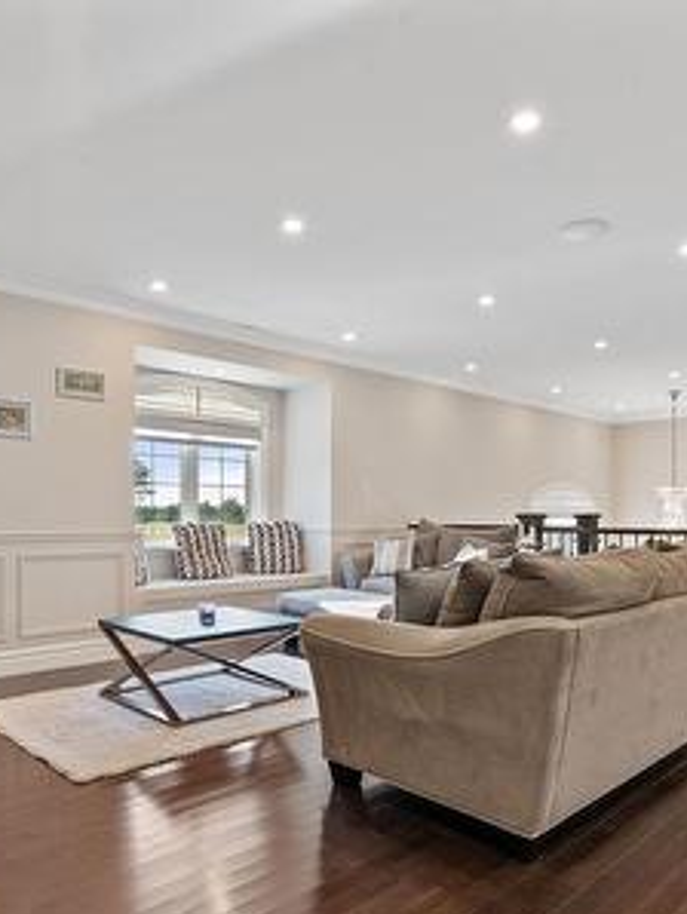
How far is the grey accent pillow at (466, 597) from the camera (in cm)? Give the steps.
Opposite edges: (480, 559), (453, 626)
Real size ≈ 26.5 cm
Size in pixels = √((480 - 453)² + (626 - 559)²) = 72 px
Focal length ≈ 710 px
Depth = focal length · real size / size in pixels = 710 · 26.5 / 72 = 261.3 cm
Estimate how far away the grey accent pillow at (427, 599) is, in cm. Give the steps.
Opposite edges: (395, 579), (452, 579)
Real size ≈ 22.5 cm
Size in pixels = 452 - 395 = 57 px
Depth = focal length · real size / size in pixels = 710 · 22.5 / 57 = 280.3 cm
